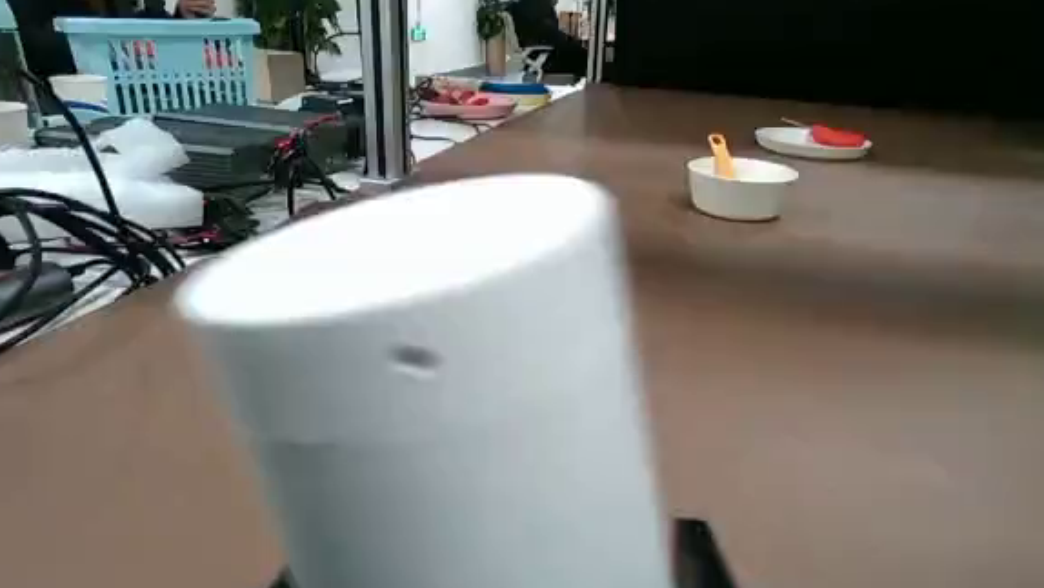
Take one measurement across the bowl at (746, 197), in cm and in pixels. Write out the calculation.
Real span ≈ 9.9 cm
Edges: (691, 187), (785, 191)
Span in pixels = √((785 - 691)² + (191 - 187)²) = 94 px
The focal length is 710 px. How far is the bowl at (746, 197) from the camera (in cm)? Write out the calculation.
Depth = focal length · real span / span in pixels = 710 · 9.9 / 94 = 74.8 cm
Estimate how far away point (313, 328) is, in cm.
9.0
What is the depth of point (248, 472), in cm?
33.2
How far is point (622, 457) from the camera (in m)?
0.11
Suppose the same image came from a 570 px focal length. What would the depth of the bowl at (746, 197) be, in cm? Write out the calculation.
Depth = focal length · real span / span in pixels = 570 · 9.9 / 94 = 60.0 cm
